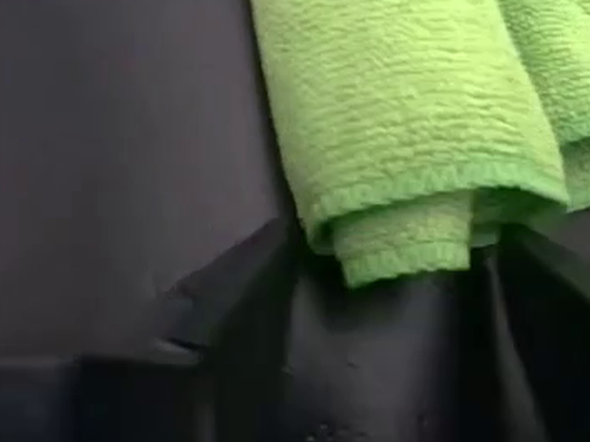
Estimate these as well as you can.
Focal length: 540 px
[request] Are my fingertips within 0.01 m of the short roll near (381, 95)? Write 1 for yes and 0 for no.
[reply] 0
